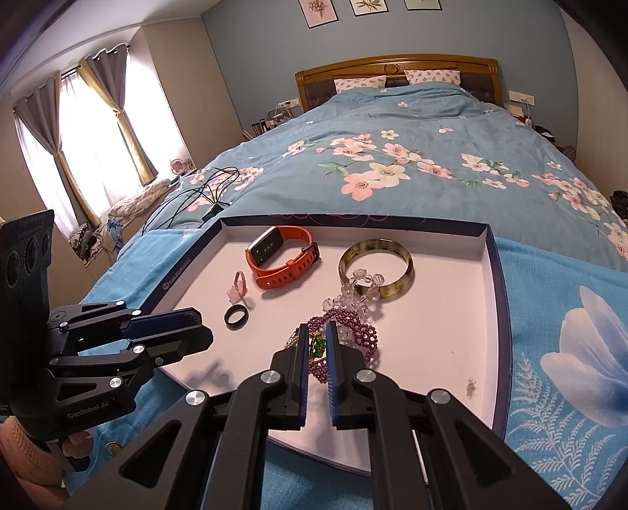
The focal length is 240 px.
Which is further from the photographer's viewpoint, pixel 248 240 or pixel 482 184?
pixel 482 184

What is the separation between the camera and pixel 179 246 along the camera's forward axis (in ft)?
1.031

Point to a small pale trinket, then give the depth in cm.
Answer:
(471,386), 11.1 cm

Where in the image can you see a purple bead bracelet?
(357, 339)

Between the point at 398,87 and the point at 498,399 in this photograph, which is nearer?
the point at 498,399

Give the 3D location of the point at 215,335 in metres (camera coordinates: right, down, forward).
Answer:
(-0.086, 0.055, 0.191)

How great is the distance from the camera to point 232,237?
29.5cm

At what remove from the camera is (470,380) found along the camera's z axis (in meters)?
0.114

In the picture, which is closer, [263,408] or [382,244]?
[263,408]

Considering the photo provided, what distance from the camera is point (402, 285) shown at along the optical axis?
175mm

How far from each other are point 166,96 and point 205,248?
2.453 m

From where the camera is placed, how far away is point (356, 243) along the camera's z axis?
21.2 centimetres

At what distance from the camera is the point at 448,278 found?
6.75 inches

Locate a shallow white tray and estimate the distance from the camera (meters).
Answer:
(431, 333), 0.145 meters

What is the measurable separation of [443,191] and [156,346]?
462mm

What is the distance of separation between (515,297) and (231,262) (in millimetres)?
278

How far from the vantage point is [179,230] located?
14.80 inches

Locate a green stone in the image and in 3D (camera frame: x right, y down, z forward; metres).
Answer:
[318,347], at (0.002, 0.046, 0.142)

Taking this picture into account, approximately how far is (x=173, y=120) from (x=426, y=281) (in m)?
2.597

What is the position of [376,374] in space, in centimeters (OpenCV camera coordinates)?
(2.2, 3.7, 7.9)

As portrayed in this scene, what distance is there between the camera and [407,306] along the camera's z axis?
0.544ft
